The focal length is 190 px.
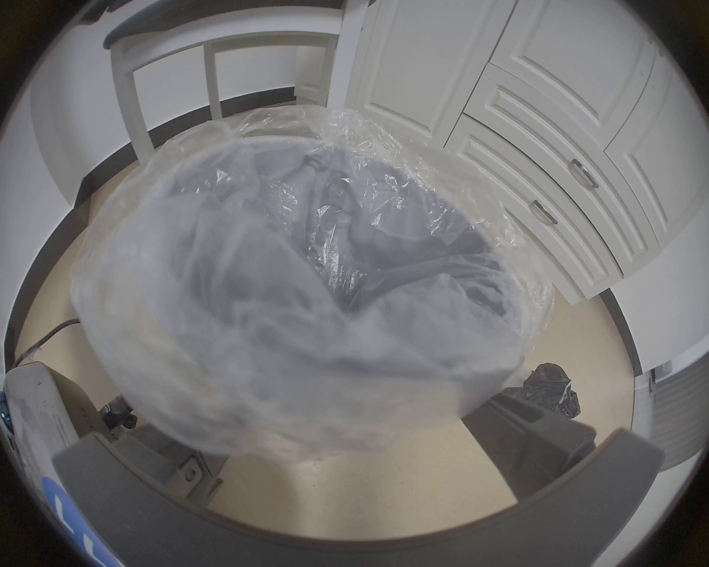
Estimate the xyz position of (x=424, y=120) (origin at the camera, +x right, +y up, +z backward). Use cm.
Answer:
(23.5, 55.2, -49.9)

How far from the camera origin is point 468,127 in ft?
1.404

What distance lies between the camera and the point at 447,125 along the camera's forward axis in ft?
1.527

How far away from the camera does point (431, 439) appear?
252mm

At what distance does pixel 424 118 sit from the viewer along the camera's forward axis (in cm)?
49.2

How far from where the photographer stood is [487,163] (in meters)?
0.468

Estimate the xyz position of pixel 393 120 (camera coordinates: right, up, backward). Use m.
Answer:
(0.142, 0.601, -0.561)

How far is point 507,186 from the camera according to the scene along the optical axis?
0.469m

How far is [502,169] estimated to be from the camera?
44.8 cm

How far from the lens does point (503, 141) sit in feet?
1.275

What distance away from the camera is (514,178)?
0.436 metres
